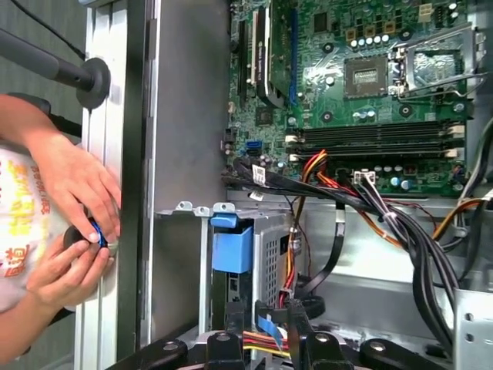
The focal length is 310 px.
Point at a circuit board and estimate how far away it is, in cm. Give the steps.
Location: (312, 90)
Edges: (229, 98), (466, 98)
Apparent size = 466 − 229 = 237 px
True size ≈ 24.2 cm
Depth = focal length × true size ÷ apparent size = 310 × 24.2 ÷ 237 = 31.7 cm
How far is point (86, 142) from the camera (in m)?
0.509
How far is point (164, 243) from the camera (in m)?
0.273
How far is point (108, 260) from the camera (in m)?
0.458
